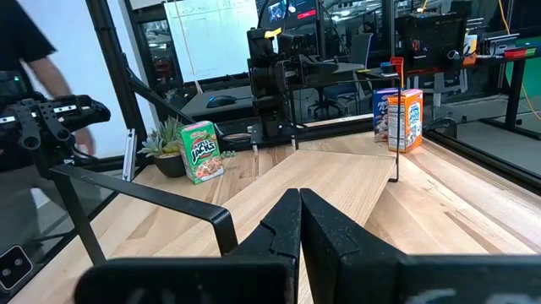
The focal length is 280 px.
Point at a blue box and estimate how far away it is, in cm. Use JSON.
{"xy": [380, 94], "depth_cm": 64.0}
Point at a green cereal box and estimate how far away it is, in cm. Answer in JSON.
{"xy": [199, 151], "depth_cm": 59.3}
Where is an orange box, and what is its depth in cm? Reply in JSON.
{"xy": [412, 95], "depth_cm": 56.1}
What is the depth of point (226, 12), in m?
3.159
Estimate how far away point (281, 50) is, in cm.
60.6
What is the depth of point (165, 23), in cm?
329.6
